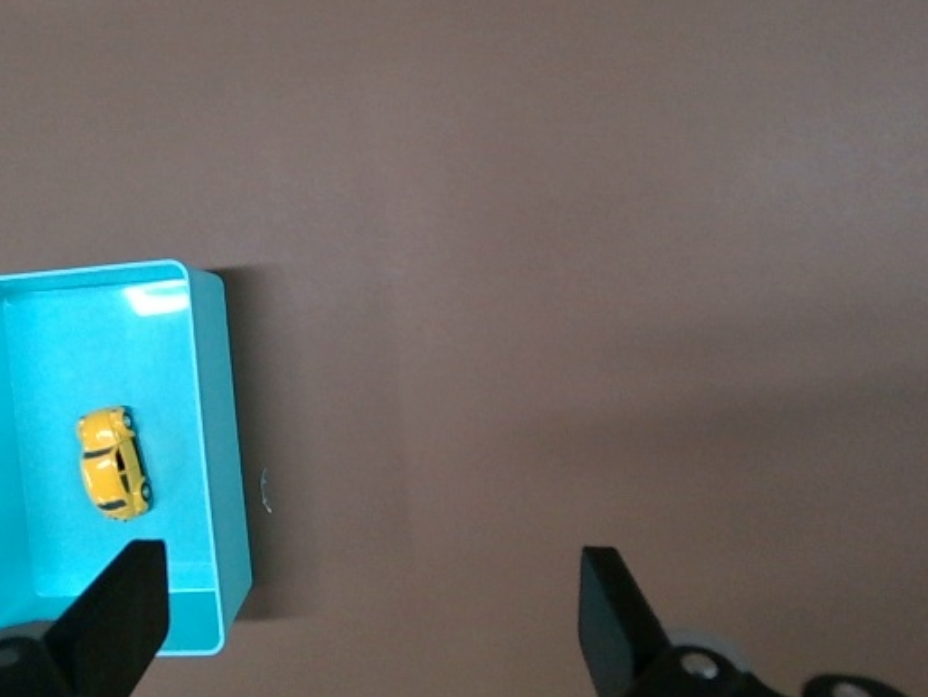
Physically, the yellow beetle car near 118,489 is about 10.3 cm in length.
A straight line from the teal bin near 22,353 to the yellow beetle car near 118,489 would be 16.8 cm long.
